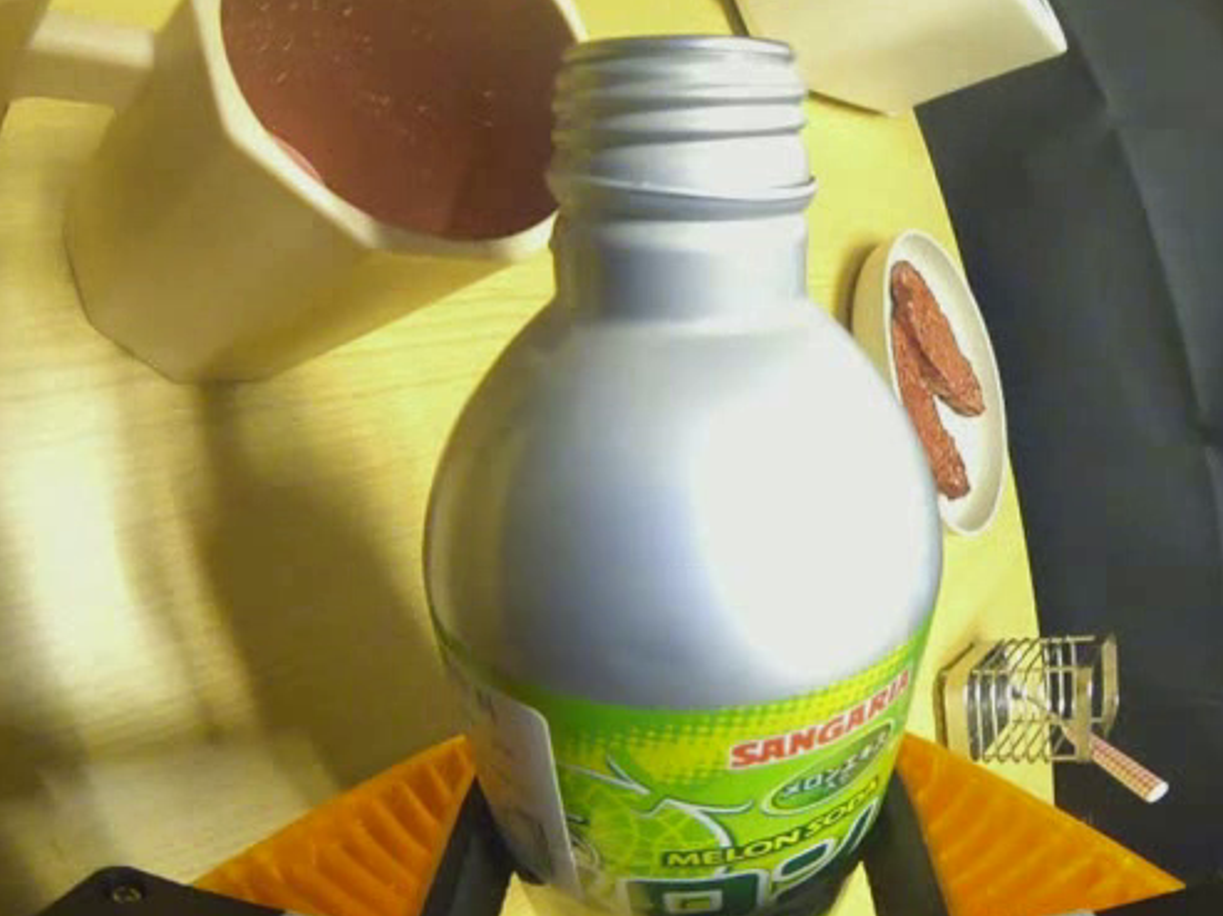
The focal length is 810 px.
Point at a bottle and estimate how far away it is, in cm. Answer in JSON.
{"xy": [685, 544], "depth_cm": 7.6}
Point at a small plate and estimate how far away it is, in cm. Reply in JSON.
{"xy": [983, 445], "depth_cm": 52.3}
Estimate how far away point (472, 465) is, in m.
0.09
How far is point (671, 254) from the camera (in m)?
0.08
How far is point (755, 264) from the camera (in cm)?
8.2
